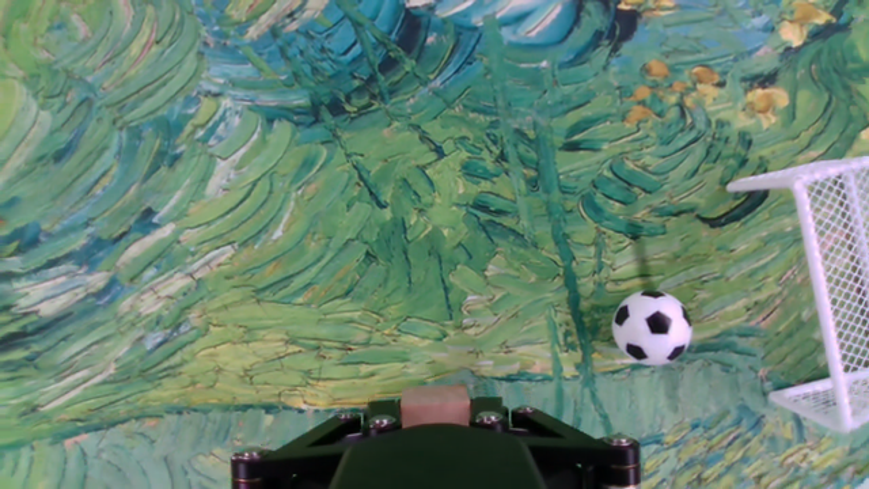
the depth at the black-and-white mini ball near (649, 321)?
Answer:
It's about 28.1 cm away.
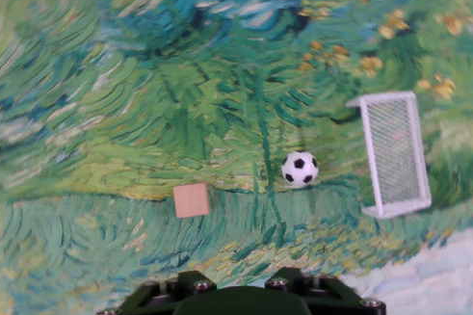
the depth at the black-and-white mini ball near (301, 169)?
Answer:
It's about 41.2 cm away.
